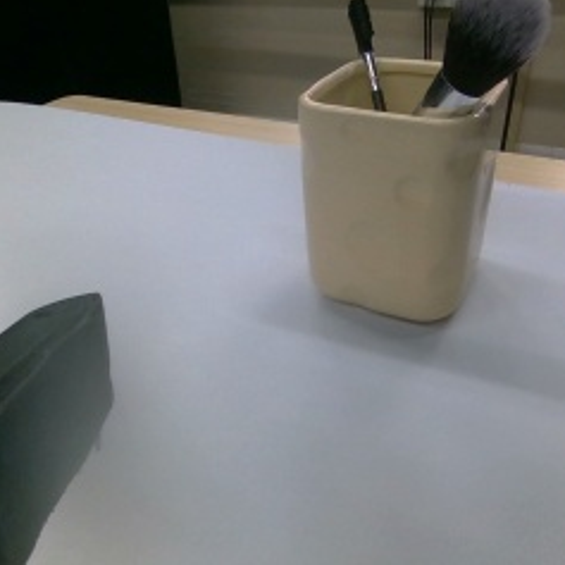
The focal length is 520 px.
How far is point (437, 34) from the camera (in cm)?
134.7
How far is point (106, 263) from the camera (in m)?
0.328
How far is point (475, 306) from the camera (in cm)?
27.5
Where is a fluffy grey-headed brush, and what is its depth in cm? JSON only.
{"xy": [499, 22], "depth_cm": 17.0}
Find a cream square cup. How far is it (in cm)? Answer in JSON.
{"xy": [399, 168], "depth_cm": 21.2}
